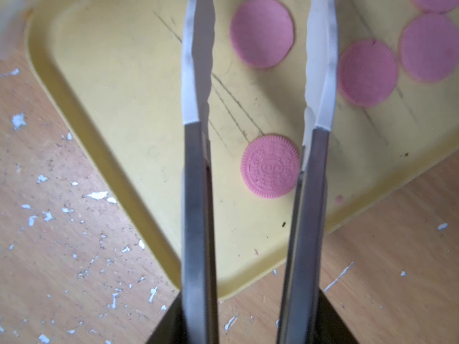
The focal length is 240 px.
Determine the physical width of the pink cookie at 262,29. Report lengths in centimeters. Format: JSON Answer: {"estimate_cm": 4.3}
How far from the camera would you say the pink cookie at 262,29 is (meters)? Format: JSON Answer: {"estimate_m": 0.165}
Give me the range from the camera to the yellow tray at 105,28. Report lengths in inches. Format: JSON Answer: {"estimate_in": 6.4}
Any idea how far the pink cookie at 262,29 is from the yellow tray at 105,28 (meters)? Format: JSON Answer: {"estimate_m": 0.106}
